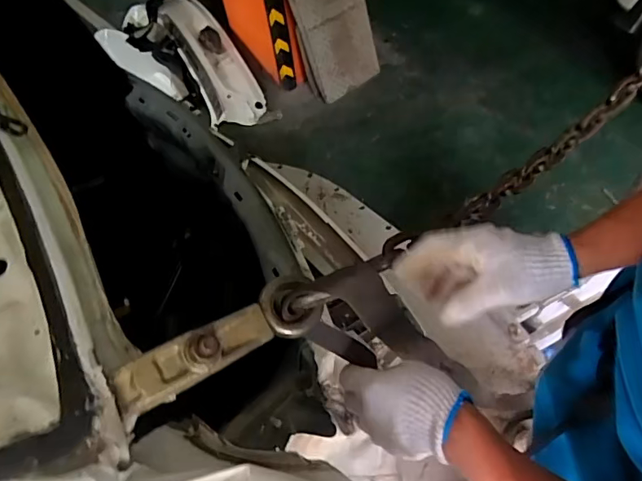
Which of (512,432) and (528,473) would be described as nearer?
(528,473)

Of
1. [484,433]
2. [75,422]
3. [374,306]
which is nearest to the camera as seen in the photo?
[75,422]

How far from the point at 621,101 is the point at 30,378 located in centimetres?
81.4

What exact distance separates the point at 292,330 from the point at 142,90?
3.182ft

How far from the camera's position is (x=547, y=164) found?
663 millimetres

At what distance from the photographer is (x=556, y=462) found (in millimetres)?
499

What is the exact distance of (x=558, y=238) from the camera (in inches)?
17.18

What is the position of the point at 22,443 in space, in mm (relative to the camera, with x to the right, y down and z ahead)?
(-198, 134, 325)

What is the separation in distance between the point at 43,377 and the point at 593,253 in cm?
46.6

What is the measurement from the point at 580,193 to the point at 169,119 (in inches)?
75.44

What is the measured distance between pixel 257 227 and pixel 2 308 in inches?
21.57

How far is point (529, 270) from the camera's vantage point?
42.5cm

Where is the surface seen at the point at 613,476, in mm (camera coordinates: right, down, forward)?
(247, 199, 400)

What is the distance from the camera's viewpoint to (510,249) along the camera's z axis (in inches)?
17.06

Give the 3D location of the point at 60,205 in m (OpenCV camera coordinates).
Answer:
(-0.272, -0.037, 0.509)

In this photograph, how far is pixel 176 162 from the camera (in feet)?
4.362

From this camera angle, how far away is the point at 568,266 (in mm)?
425

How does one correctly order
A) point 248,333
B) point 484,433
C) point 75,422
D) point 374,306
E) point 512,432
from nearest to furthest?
1. point 75,422
2. point 484,433
3. point 248,333
4. point 374,306
5. point 512,432

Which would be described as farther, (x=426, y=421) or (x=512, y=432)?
(x=512, y=432)

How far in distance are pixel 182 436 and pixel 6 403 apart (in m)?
0.141

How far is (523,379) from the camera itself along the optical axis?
140.5 centimetres

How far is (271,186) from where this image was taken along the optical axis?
4.132ft

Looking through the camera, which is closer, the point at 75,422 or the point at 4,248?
the point at 75,422
